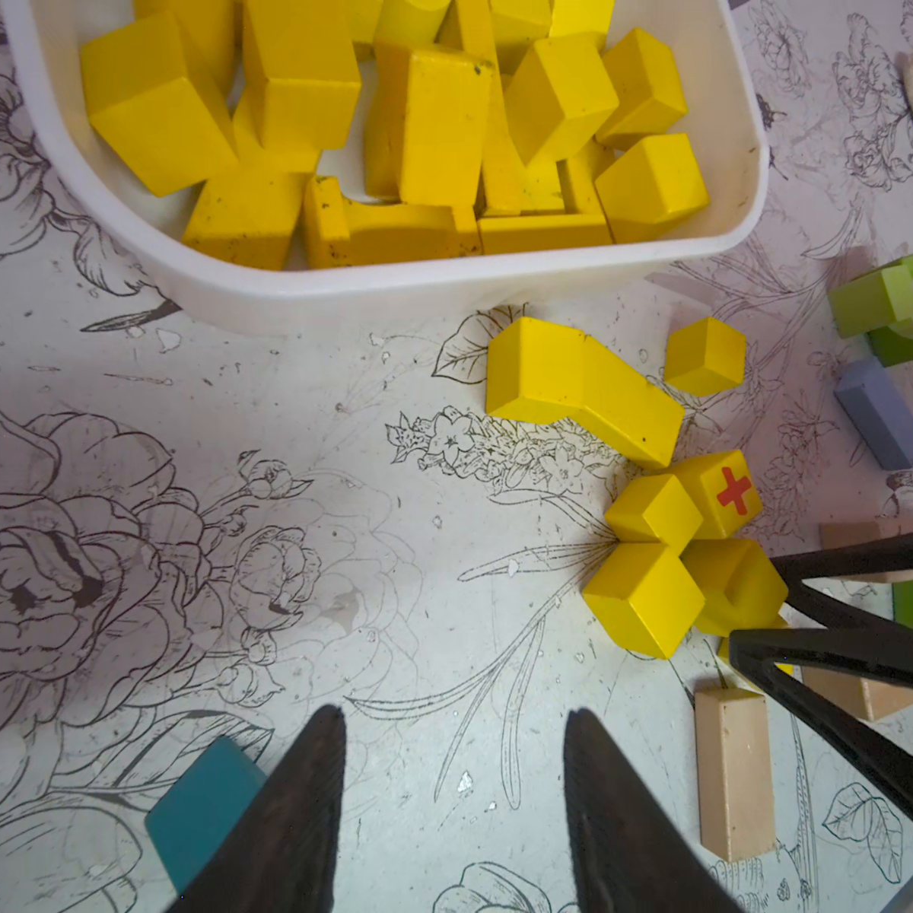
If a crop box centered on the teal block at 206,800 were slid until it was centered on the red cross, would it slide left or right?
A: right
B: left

A: right

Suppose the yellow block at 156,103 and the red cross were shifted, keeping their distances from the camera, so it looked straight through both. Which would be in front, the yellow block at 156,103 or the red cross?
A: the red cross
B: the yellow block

B: the yellow block

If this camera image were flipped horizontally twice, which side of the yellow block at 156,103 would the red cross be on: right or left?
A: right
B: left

A: right

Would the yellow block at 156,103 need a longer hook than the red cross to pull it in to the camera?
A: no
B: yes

A: no

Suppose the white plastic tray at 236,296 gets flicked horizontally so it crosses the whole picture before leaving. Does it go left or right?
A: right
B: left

A: right

